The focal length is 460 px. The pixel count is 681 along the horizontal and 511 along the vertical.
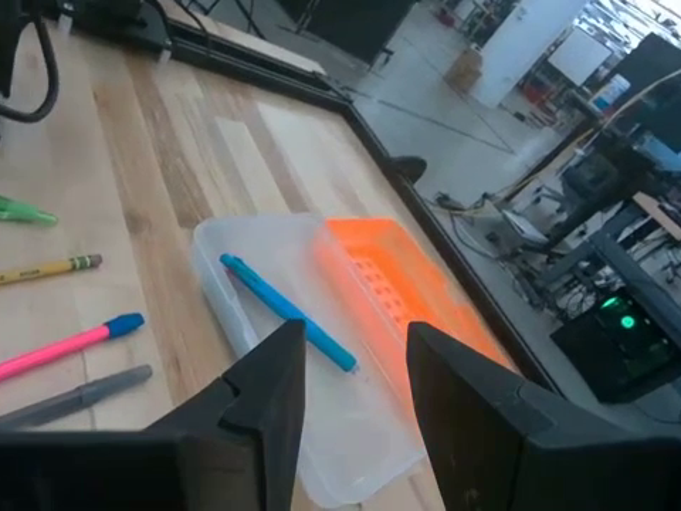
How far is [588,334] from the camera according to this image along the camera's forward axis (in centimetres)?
267.3

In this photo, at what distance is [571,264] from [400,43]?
3.339m

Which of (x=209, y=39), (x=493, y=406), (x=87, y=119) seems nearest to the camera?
(x=493, y=406)

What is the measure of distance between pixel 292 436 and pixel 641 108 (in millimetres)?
3403

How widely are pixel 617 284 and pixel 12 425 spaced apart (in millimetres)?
3036

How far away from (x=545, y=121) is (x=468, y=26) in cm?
134.8

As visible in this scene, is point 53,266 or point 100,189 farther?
point 100,189

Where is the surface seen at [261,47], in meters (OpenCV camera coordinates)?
(-0.126, -0.332, 0.731)

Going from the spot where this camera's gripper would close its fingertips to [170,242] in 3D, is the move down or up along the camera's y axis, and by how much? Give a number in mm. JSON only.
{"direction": "up", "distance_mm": 30}

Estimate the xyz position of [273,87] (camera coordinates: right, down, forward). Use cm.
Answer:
(-9.7, -24.1, 65.7)

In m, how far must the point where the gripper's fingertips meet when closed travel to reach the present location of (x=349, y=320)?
0.298

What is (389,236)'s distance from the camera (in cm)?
52.0

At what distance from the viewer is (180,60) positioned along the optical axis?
0.561 meters

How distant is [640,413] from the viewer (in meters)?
2.731

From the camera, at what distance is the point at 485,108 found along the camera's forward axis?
5206 mm

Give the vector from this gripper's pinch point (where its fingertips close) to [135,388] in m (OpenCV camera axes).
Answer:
(-0.123, 0.058, 0.150)

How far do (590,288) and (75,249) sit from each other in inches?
125.76

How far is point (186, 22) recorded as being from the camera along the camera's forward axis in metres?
0.602

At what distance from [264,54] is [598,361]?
2.611 meters

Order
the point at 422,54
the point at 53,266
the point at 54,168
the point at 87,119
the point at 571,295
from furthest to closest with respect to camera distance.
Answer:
1. the point at 422,54
2. the point at 571,295
3. the point at 87,119
4. the point at 54,168
5. the point at 53,266

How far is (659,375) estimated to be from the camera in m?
2.426

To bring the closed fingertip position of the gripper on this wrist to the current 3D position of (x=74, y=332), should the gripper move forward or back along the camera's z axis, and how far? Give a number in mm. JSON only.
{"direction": "forward", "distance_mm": 151}

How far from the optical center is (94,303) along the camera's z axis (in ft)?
0.918

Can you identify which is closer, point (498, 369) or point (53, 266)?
point (498, 369)

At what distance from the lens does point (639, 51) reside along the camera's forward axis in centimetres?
291.5

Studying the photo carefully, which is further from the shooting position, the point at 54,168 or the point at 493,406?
the point at 54,168

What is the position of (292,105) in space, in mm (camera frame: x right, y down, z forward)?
(-70, -218, 669)
